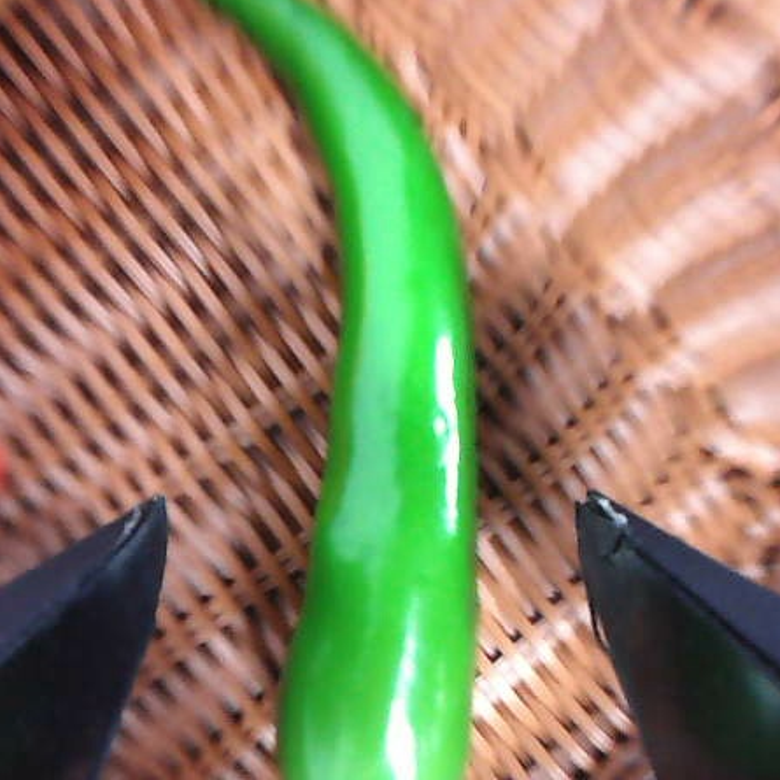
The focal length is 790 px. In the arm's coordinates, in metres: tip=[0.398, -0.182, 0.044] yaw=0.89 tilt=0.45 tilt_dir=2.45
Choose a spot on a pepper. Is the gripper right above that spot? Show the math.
Pepper: at (390, 414)
Where the gripper would land: (375, 521)
Error right in the picture ≈ 0.003 m
Error up in the picture ≈ 0.018 m
Picture right, in the arm's axes = (cos(yaw), sin(yaw)) = (cos(0.89), sin(0.89)) = (0.629, 0.777)
Picture up, in the arm's axes = (-sin(yaw), cos(yaw)) = (-0.777, 0.629)
Move = error right × picture right + error up × picture up = 0.003 × (0.629, 0.777) + 0.018 × (-0.777, 0.629) = (-0.012, 0.014) m
Goal = tip + move = (0.398, -0.182) + (-0.012, 0.014) = (0.386, -0.168) m
Length of the move = √((-0.012)² + 0.014²) = 0.018 m
Lined up (within 0.02 m)? 0.018 < 0.02, so yes
